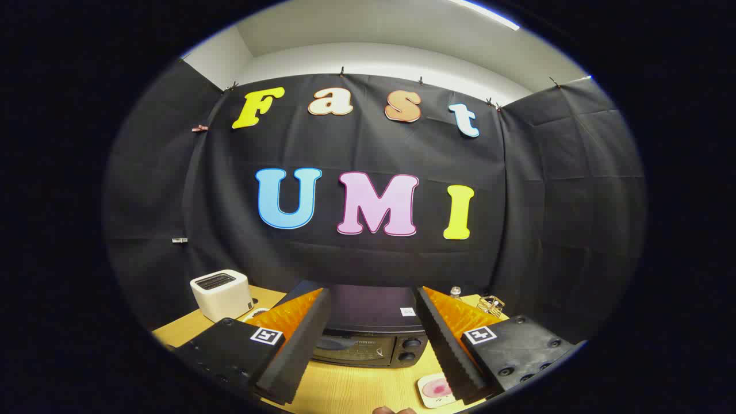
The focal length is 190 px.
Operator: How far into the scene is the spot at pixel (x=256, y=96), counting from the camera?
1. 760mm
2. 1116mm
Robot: 1
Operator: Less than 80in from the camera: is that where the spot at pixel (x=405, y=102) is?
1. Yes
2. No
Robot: 1
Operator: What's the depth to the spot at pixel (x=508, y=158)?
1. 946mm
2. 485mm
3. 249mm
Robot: 1
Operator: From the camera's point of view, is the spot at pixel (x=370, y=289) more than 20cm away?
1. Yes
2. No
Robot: 1
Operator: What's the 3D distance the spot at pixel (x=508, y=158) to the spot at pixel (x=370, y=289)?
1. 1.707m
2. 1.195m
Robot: 2
